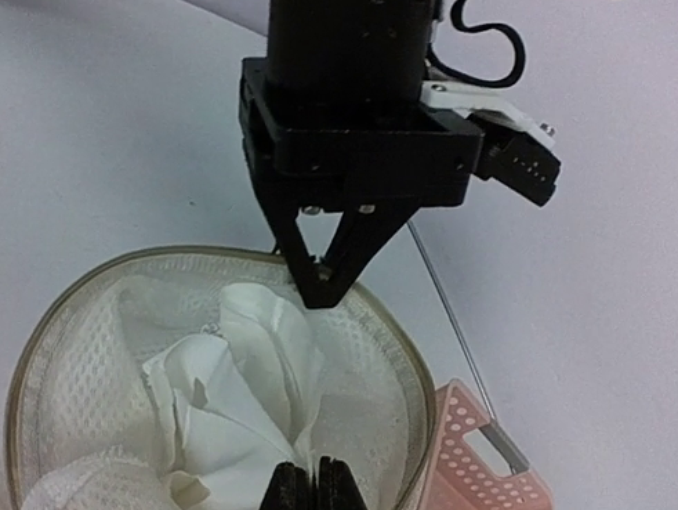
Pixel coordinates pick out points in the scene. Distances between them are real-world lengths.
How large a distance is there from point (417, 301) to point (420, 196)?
448 millimetres

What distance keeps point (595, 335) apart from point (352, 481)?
1.939 feet

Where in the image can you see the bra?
(224, 394)

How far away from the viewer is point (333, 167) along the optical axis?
133mm

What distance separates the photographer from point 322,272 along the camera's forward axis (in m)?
0.21

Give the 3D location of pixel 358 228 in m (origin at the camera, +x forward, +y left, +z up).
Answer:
(0.193, -0.008, 0.011)

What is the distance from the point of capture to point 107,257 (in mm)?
296

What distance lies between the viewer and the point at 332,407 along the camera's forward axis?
203 millimetres

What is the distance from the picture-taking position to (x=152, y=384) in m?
0.18

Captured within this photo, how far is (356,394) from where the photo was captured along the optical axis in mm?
204

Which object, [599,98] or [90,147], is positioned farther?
[599,98]

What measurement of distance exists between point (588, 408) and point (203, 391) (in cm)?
56.8

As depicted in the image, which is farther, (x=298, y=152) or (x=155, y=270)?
(x=155, y=270)

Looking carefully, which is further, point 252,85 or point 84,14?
point 84,14

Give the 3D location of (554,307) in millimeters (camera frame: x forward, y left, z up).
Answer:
(602, -294, -72)

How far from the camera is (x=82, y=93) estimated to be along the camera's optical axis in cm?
34.6

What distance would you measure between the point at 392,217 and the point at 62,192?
0.24 m

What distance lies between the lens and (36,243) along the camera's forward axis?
0.850 ft
